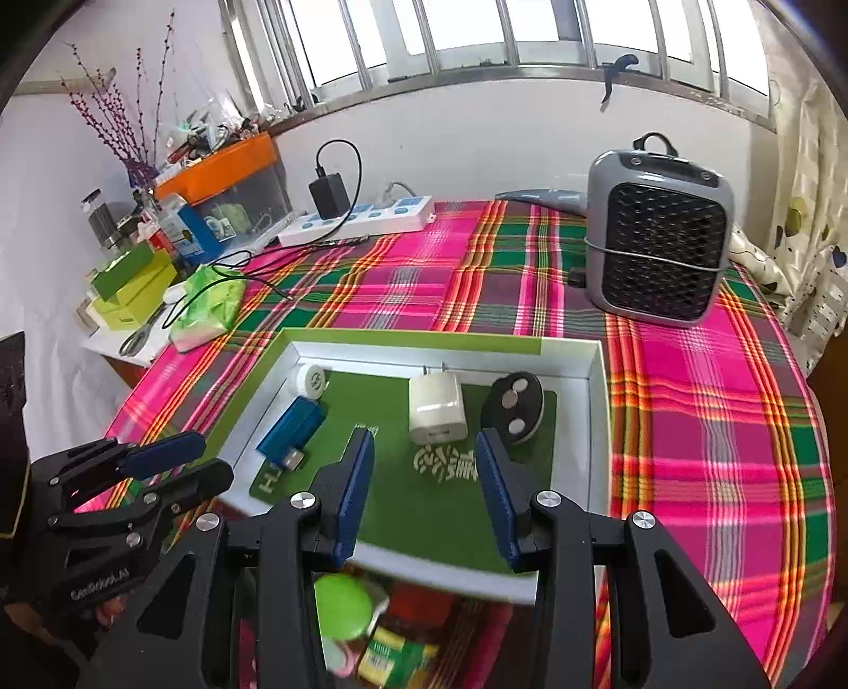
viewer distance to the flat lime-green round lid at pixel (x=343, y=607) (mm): 109
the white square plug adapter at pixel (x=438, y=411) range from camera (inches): 7.2
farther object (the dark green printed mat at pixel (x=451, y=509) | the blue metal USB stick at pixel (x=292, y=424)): blue metal USB stick
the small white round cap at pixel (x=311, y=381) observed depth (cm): 22.6
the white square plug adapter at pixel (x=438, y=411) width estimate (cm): 3.2
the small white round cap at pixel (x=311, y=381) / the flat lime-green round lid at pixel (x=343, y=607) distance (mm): 155
